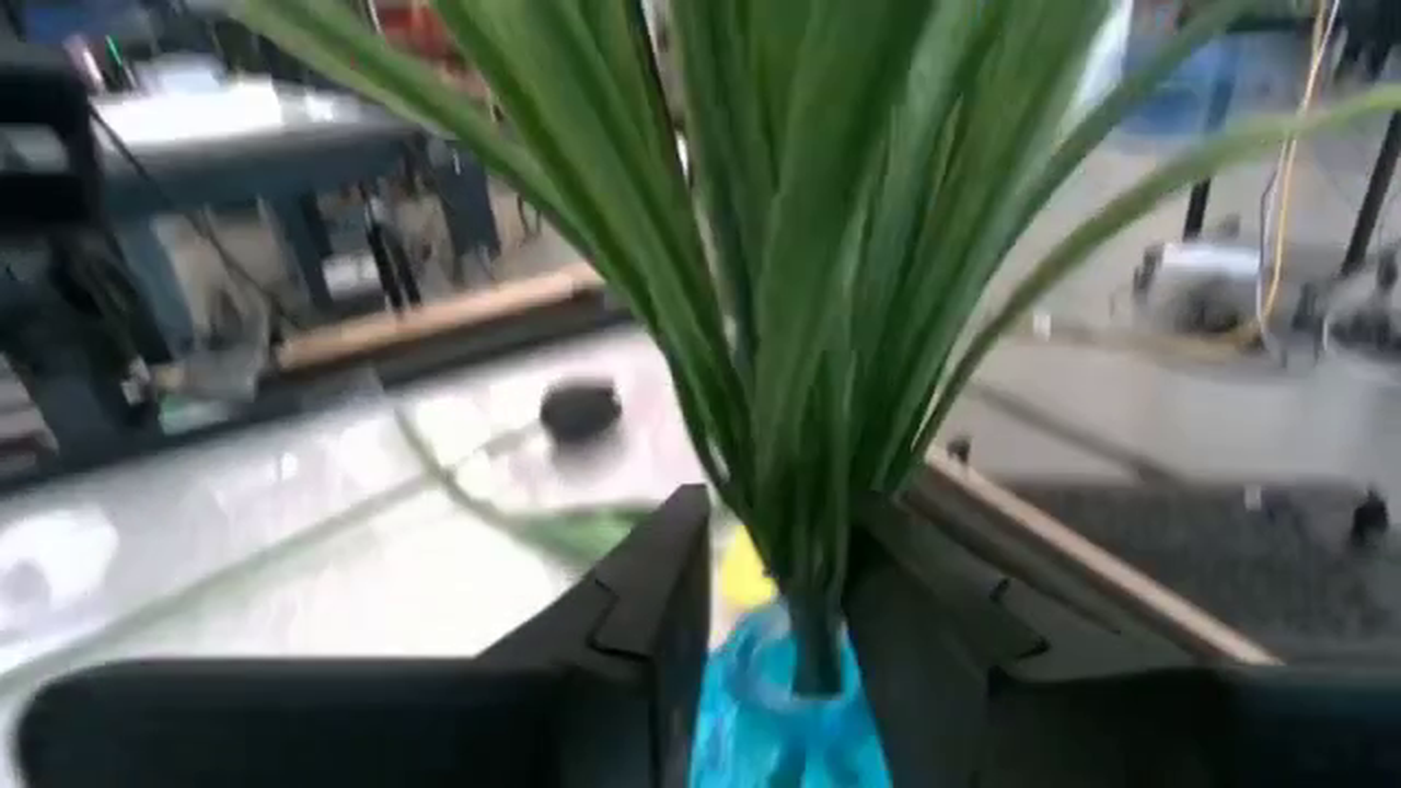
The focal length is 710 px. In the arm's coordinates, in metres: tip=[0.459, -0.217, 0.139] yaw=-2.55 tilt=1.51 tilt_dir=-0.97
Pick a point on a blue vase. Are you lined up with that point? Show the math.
Blue vase: pixel (747, 719)
Going straight down, the gripper lands at: (777, 515)
Gap right in the image ≈ -0.009 m
Gap up in the image ≈ 0.003 m
Image right, in the arm's axes = (cos(yaw), sin(yaw)) = (cos(-2.55), sin(-2.55)) = (-0.830, -0.558)
Image up, in the arm's axes = (-sin(yaw), cos(yaw)) = (0.558, -0.830)
Move = gap right × image right + gap up × image up = -0.009 × (-0.830, -0.558) + 0.003 × (0.558, -0.830) = (0.009, 0.003) m
Target = tip + move = (0.459, -0.217) + (0.009, 0.003) = (0.468, -0.214) m
Distance to move = √(0.009² + 0.003²) = 0.009 m
Lined up (within 0.02 m)? 0.009 < 0.02, so yes
